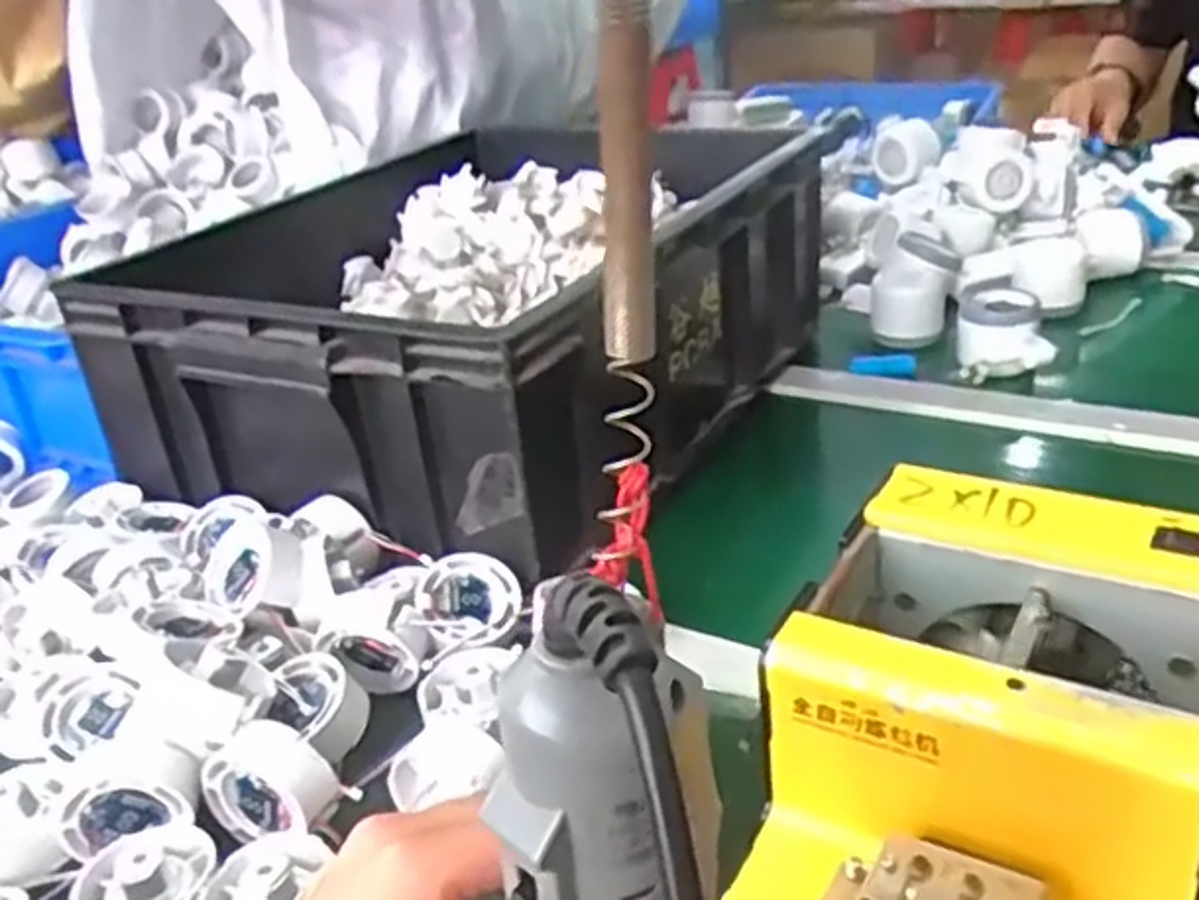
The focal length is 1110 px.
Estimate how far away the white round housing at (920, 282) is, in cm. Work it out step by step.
Edge pixels: (926, 234), (896, 348)
Actual span ≈ 10.1 cm
Apparent span = sqrt((926 - 896)^2 + (348 - 234)^2) = 118 px
Distance = focal length * actual span / apparent span = 1110 * 10.1 / 118 = 95.0 cm
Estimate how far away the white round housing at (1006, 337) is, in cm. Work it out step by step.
Edge pixels: (955, 350), (1057, 350)
Actual span ≈ 7.8 cm
Apparent span = 1057 - 955 = 102 px
Distance = focal length * actual span / apparent span = 1110 * 7.8 / 102 = 84.9 cm
